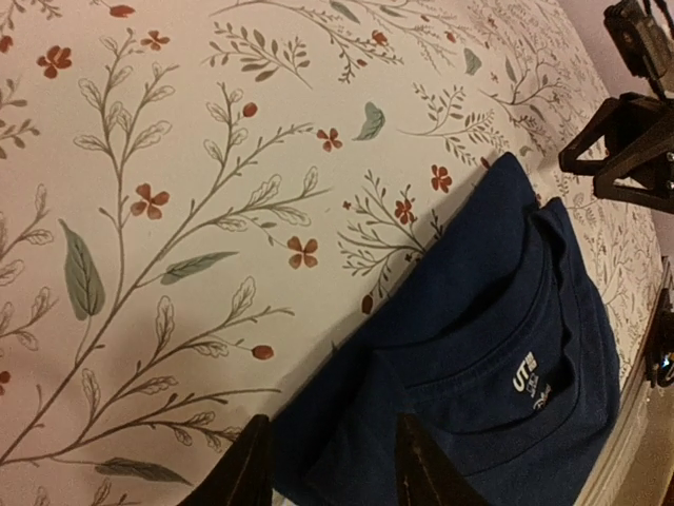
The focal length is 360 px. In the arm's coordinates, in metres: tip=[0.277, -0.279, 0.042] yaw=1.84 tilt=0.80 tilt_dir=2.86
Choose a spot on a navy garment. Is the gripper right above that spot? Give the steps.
Navy garment: at (492, 345)
Going straight down, the gripper lands at: (291, 406)
Gap right in the image ≈ 0.090 m
Gap up in the image ≈ 0.019 m
Image right, in the arm's axes = (cos(yaw), sin(yaw)) = (cos(1.84), sin(1.84)) = (-0.266, 0.964)
Image up, in the arm's axes = (-sin(yaw), cos(yaw)) = (-0.964, -0.266)
Move = gap right * image right + gap up * image up = 0.090 * (-0.266, 0.964) + 0.019 * (-0.964, -0.266) = (-0.042, 0.082) m
Goal = tip + move = (0.277, -0.279) + (-0.042, 0.082) = (0.235, -0.197) m
Distance to move = sqrt((-0.042)^2 + 0.082^2) = 0.092 m
Lined up (within 0.02 m)? 0.092 >= 0.02, so no
